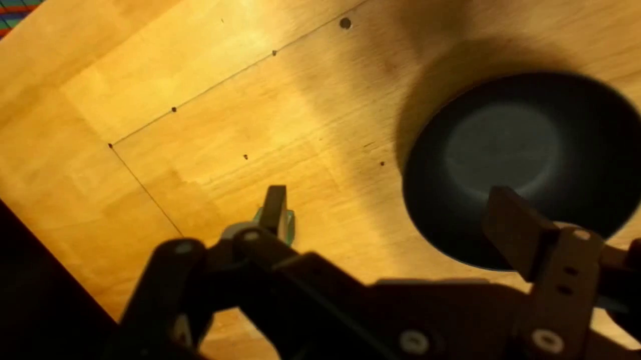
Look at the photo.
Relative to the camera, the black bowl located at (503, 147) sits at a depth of 34.7 centimetres.
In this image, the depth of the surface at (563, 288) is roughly 8.5 centimetres.
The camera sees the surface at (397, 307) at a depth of 7.6 centimetres.
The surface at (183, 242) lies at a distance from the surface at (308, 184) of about 30.9 centimetres.
